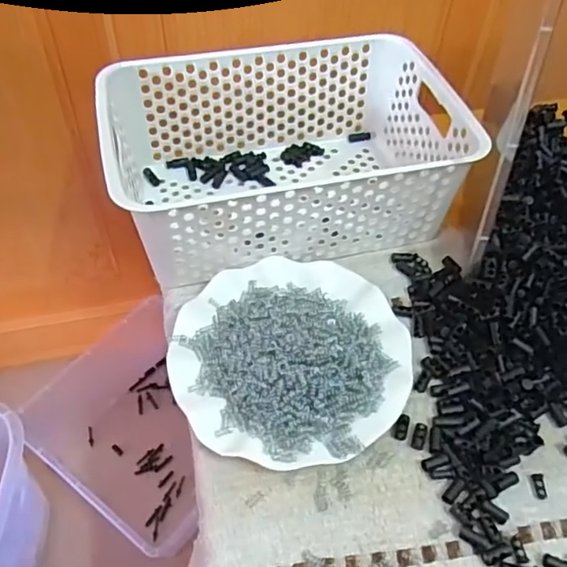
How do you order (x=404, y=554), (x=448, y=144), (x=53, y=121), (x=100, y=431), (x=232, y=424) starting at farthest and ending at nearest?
(x=100, y=431) > (x=53, y=121) > (x=448, y=144) > (x=232, y=424) > (x=404, y=554)

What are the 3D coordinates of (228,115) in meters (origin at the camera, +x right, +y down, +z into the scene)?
(-0.056, -0.173, 0.591)

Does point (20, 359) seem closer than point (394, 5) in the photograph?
No

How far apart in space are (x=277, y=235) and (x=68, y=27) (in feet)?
1.09

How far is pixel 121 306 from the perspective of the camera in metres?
0.94

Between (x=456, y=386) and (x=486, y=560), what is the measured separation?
0.405 feet

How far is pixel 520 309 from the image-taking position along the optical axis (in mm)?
461

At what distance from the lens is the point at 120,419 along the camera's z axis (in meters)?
0.93

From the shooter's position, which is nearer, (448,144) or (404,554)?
(404,554)

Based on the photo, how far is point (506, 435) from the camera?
0.42 m

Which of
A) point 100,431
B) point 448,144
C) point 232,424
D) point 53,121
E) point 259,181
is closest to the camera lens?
point 232,424

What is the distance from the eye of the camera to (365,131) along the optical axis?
0.64 meters

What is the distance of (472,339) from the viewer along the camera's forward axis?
462 mm

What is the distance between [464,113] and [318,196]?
16.0 centimetres

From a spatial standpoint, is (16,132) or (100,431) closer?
(16,132)

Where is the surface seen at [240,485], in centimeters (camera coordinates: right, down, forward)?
(-3.0, 14.0, 39.9)

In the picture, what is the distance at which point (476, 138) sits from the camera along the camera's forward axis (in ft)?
1.57

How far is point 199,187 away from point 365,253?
0.605 ft

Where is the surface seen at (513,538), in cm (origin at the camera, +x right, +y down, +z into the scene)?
(15.3, 16.9, 38.2)

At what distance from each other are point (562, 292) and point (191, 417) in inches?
12.18

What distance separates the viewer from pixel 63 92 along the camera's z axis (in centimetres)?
63.9

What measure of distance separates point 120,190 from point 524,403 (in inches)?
13.57

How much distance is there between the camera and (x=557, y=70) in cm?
85.0
